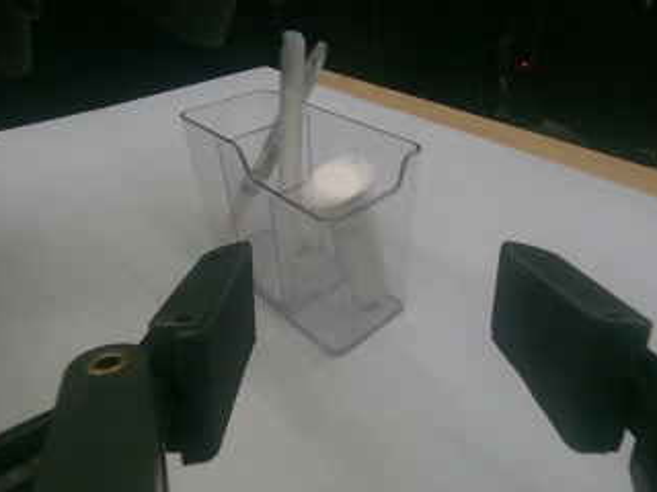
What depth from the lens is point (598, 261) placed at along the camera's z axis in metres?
0.30

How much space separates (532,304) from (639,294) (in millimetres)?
247

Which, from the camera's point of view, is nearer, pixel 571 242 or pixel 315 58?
pixel 315 58

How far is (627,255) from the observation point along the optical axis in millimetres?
302

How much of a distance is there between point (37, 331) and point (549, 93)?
2.16 metres

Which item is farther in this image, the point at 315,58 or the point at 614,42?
the point at 614,42

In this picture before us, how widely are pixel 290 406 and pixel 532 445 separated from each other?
0.11 metres

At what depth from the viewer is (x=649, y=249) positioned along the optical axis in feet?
1.01

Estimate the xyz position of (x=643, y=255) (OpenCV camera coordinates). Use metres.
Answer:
(0.214, 0.006, 0.302)

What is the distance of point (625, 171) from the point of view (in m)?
0.44

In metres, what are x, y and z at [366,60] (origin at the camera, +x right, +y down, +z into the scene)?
(0.123, -0.600, 1.439)

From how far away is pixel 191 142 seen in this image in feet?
0.83

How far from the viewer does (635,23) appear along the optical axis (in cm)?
153.6

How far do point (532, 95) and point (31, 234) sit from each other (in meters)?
2.16

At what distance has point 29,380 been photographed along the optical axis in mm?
227

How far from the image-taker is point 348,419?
0.682ft

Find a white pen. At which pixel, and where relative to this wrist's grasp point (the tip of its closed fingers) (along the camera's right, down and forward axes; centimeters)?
(288, 113), offset (-3.0, -7.9, 13.0)

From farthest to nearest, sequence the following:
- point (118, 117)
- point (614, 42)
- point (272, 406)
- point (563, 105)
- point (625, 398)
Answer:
1. point (563, 105)
2. point (614, 42)
3. point (118, 117)
4. point (272, 406)
5. point (625, 398)
